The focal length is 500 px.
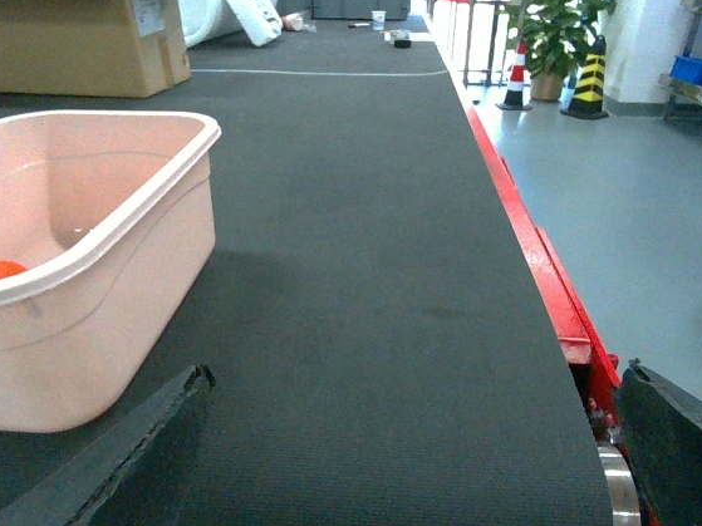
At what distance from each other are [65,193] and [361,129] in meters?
0.586

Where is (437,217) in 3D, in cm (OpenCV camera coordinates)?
(11.4, -5.9, 65.7)

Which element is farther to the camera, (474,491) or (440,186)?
(440,186)

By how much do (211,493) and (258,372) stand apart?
10.3 centimetres

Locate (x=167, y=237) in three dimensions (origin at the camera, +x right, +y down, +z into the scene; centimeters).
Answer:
(-15.3, -2.1, 42.2)

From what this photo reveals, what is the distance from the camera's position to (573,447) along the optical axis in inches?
13.46

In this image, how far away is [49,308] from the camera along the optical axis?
286 millimetres

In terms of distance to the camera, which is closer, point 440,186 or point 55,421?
point 55,421

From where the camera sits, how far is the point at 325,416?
14.58 inches

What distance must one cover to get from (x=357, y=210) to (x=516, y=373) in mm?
344

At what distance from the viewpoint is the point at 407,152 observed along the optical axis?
887 mm

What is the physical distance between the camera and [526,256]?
0.575 meters

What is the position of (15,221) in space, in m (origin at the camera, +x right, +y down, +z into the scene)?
(-0.342, -0.042, 0.519)

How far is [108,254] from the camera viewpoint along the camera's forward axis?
32.4 cm

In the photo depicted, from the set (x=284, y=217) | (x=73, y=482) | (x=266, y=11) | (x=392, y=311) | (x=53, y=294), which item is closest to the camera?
(x=73, y=482)

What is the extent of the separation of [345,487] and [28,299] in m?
0.220

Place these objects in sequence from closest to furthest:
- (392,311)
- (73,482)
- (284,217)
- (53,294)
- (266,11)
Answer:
(73,482)
(53,294)
(392,311)
(284,217)
(266,11)

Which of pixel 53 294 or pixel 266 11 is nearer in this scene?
pixel 53 294

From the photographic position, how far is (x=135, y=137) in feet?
1.742

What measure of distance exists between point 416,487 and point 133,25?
119.8cm

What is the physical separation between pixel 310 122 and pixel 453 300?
2.196 ft

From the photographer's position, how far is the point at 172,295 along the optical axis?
0.448 metres

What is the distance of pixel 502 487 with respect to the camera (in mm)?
323
